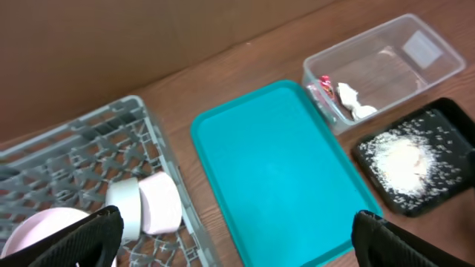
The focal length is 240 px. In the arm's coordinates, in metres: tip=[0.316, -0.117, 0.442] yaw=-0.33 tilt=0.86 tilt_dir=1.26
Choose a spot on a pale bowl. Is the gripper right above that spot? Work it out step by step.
Pale bowl: at (161, 202)
Where the gripper would land: (240, 234)
Offset right in the picture ≈ -0.139 m
Offset up in the picture ≈ 0.050 m
Picture right, in the arm's axes = (cos(yaw), sin(yaw)) = (cos(-0.33), sin(-0.33)) = (0.946, -0.324)
Picture up, in the arm's axes = (-sin(yaw), cos(yaw)) = (0.324, 0.946)
Move = offset right * picture right + offset up * picture up = -0.139 * (0.946, -0.324) + 0.050 * (0.324, 0.946) = (-0.115, 0.092) m
Target = tip + move = (0.316, -0.117) + (-0.115, 0.092) = (0.201, -0.025) m
Length of the move = sqrt((-0.115)^2 + 0.092^2) = 0.147 m
Lined up (within 0.02 m)? 0.147 >= 0.02, so no
